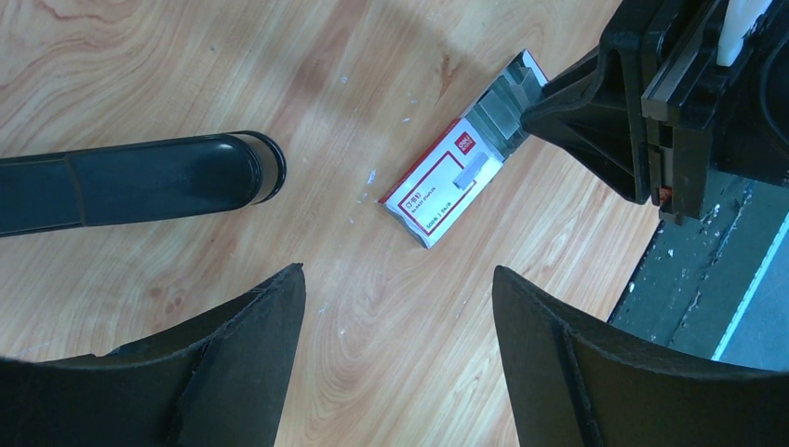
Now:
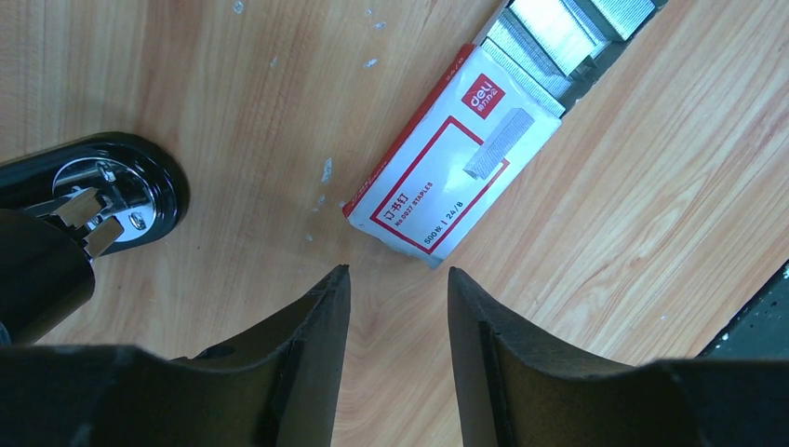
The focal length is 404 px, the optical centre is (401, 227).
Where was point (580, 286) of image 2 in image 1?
hidden
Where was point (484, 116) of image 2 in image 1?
[465, 154]
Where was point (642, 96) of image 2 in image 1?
[541, 162]
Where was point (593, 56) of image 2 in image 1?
[519, 131]
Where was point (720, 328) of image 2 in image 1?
hidden
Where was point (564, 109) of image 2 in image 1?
[504, 158]
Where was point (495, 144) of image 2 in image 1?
[470, 170]
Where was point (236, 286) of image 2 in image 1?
[295, 251]
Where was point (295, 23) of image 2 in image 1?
[371, 93]
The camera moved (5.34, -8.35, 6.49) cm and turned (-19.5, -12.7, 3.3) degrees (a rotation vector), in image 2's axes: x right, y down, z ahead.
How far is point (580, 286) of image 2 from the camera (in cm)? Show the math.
In image 1: hidden, so can't triangulate
Depth by eye: about 17.6 cm
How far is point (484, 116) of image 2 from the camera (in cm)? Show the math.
In image 1: (465, 154)
Lens distortion: small
Corrected for the turn = (465, 154) rotated by (19.5, 12.7, -3.3) degrees = (569, -23)
Parallax in y = -23 - 116 = -139 px
Pixels from centre = -23 - 227 = -250 px
Depth = (focal length * move down - pixels from centre * move ahead) / parallax = (404 * (-8.35) - (-250) * 6.49) / (-139) = (-3373.4 - (-1622.5)) / (-139) = -1750.9 / (-139) = 12.6 cm
